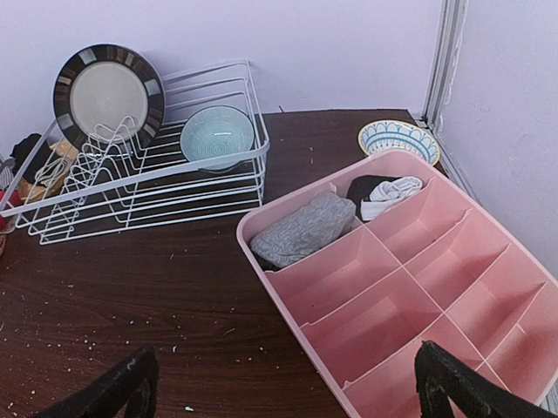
Between the spot at pixel column 302, row 368 and the spot at pixel column 59, row 170, which is nearer the lens? The spot at pixel column 302, row 368
In terms of distance to the camera, which is greater: the spot at pixel column 263, row 119 or the spot at pixel column 181, row 361? The spot at pixel column 263, row 119
Which is farther from the spot the photo was taken from, the spot at pixel column 88, row 312 or the spot at pixel column 141, row 74? The spot at pixel column 141, row 74
How far away from the viewer does the spot at pixel column 482, row 167 sit? In cm, please. Approximately 42.8 centimeters
